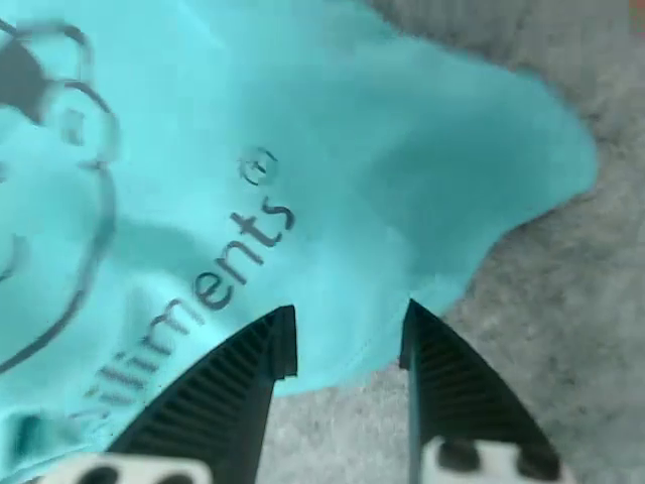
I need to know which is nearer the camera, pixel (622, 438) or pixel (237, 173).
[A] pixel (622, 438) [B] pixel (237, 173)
B
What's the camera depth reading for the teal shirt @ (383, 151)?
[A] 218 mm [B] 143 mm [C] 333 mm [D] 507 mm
B
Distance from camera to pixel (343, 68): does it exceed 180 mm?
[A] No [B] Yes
A
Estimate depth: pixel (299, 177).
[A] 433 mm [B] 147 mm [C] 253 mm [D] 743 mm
B
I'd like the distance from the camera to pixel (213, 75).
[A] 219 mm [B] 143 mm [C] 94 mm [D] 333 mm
B
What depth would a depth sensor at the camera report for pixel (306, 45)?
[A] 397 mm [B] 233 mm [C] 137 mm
C
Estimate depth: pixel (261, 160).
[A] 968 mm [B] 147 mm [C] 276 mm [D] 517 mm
B
